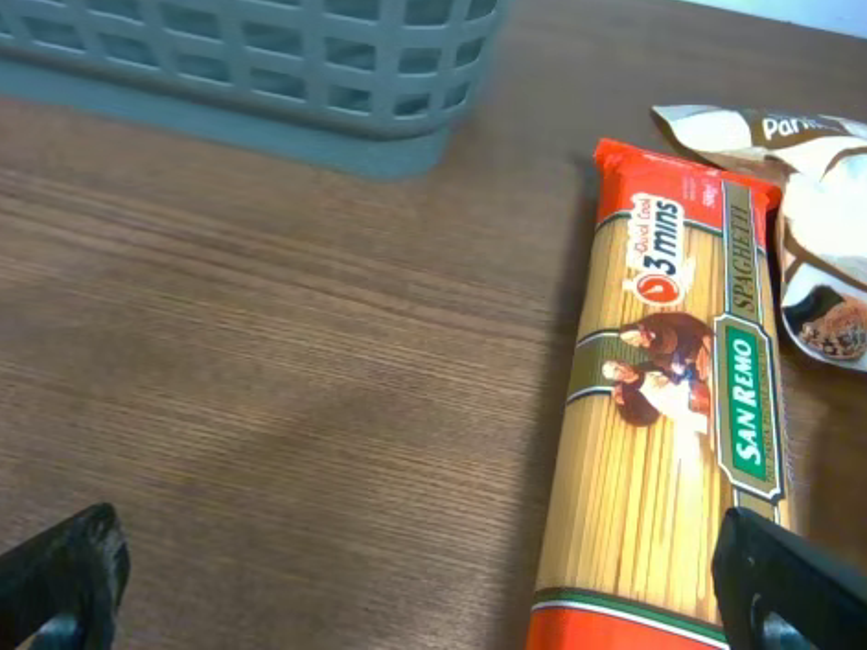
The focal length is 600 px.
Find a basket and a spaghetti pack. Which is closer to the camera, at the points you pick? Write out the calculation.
Basket: pixel (323, 76), depth ≈ 26.8 cm
Spaghetti pack: pixel (670, 448), depth ≈ 20.4 cm
Compare the depths: 20.4 < 26.8
Answer: spaghetti pack
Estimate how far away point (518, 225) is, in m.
0.318
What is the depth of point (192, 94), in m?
0.300
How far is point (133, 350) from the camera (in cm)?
24.3
